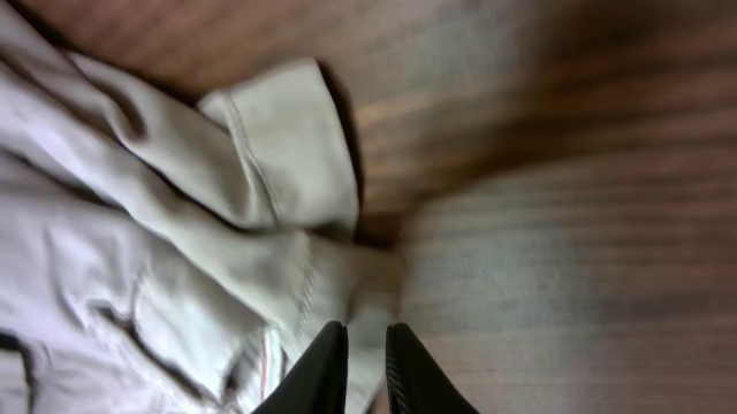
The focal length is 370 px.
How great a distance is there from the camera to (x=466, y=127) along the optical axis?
0.103 metres

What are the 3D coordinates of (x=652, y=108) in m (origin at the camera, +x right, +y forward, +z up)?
(0.067, 0.087, 0.023)

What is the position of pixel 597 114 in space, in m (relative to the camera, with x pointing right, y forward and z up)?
(0.057, 0.091, 0.022)

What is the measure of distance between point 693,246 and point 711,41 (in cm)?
5.1

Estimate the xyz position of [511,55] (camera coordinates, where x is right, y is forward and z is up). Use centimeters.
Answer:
(3.6, 9.2, 3.7)

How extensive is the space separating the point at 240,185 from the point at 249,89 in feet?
0.099

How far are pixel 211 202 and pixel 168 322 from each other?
0.127 ft

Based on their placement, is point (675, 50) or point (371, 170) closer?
point (675, 50)

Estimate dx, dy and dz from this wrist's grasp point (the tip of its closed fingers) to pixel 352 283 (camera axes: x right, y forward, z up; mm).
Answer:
(-4, 20, 11)

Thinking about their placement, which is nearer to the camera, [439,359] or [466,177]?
[466,177]

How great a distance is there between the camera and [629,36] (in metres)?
0.082

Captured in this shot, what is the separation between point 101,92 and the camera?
0.126 metres

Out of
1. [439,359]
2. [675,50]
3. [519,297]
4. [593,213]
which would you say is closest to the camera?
[675,50]

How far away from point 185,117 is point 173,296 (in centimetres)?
5.7

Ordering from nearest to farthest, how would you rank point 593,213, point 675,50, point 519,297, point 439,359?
point 675,50 → point 593,213 → point 519,297 → point 439,359

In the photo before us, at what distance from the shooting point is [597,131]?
0.093 meters

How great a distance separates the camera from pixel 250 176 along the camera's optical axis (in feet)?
0.386

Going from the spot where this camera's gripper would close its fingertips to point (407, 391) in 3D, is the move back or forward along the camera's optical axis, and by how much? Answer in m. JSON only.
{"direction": "back", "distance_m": 0.029}

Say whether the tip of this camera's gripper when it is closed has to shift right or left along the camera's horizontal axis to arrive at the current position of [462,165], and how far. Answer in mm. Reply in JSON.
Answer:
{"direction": "right", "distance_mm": 28}

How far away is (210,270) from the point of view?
4.45 inches

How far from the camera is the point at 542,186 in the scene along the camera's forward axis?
0.340 feet

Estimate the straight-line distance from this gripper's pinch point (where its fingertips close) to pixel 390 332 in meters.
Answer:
0.012

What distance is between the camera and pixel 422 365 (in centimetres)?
6.9

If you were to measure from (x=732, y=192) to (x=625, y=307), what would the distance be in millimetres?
42

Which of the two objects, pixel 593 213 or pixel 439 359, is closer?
pixel 593 213

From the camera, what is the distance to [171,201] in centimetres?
11.8

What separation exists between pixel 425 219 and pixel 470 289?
0.098 feet
